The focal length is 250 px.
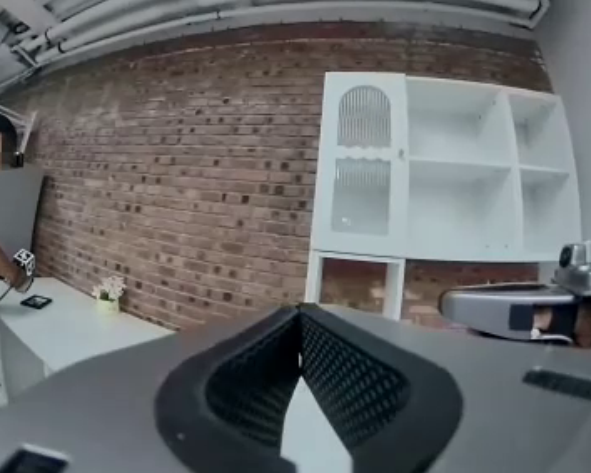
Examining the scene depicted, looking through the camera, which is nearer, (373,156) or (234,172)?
(373,156)

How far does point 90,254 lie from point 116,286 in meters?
0.399

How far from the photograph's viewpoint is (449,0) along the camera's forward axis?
0.766 m

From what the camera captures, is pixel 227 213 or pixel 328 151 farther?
pixel 227 213

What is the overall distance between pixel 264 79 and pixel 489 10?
1.268 m

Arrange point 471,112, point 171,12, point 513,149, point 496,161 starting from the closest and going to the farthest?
point 513,149 → point 496,161 → point 471,112 → point 171,12

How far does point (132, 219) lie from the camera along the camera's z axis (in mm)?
1281

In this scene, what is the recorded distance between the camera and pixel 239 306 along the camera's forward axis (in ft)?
3.854

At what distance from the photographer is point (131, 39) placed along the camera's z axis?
1262mm

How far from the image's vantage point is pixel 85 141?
1.372 meters

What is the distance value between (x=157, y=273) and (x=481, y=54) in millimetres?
2073

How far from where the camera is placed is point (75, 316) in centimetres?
101.4

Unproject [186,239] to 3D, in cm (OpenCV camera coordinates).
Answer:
(-54.8, 3.2, 122.1)

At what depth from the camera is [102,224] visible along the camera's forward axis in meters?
1.325

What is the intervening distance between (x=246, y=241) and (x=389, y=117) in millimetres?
806

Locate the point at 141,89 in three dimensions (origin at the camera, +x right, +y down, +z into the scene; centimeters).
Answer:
(-103.2, -91.5, 129.0)

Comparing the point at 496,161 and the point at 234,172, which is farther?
the point at 234,172

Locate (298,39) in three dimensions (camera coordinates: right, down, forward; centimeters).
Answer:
(1.8, -107.2, 110.0)

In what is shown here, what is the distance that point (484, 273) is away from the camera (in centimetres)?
98.3

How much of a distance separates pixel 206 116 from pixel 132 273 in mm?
966

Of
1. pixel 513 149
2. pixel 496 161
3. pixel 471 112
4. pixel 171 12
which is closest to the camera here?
pixel 513 149

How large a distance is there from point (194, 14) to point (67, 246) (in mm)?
1741

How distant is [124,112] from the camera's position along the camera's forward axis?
1309mm
